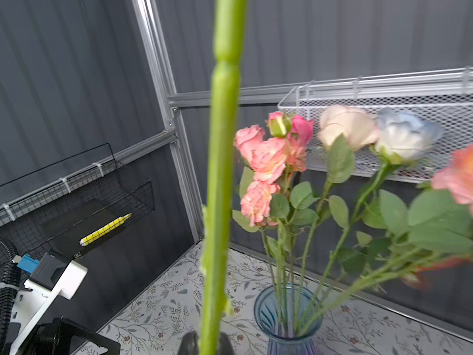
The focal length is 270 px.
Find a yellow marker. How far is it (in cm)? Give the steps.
Pixel: (118, 220)
Endpoints: (80, 244), (131, 214)
Apparent span = √((131 − 80)² + (244 − 214)²) = 59 px
Physical span ≈ 12.3 cm
Depth = focal length × physical span / apparent span = 270 × 12.3 / 59 = 56.3 cm
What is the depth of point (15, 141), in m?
0.57
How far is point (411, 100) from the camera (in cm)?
42.4
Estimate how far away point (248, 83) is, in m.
0.64
